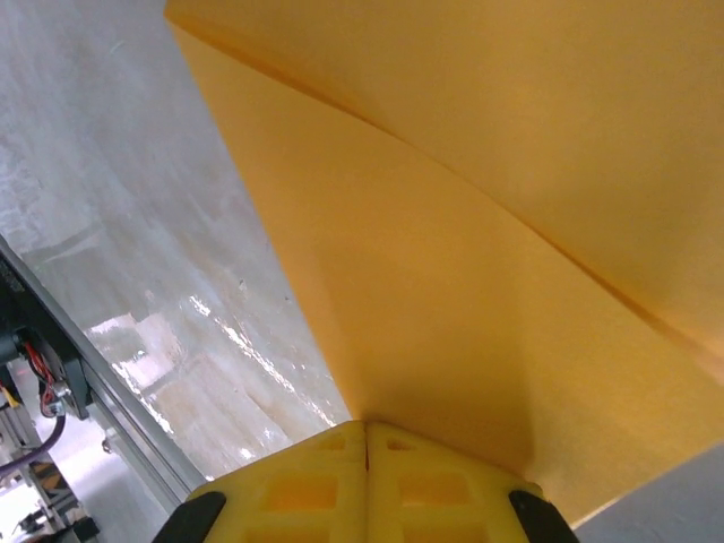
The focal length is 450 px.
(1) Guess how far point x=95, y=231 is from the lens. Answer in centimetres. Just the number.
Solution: 16.5
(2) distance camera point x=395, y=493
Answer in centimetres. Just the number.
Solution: 6.4
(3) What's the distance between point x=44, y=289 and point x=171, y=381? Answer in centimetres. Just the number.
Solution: 15.9
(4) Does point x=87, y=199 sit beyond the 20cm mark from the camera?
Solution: No
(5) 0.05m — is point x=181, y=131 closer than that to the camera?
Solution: No
